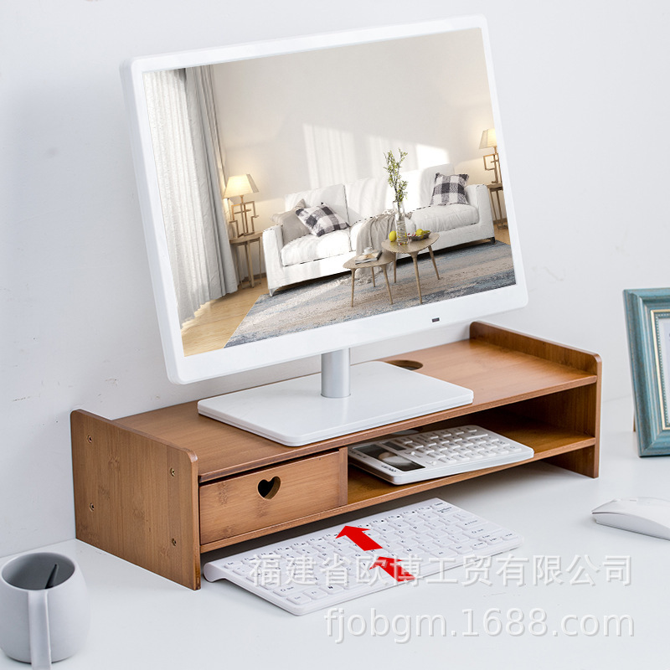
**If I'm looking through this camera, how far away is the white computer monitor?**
1.37 meters.

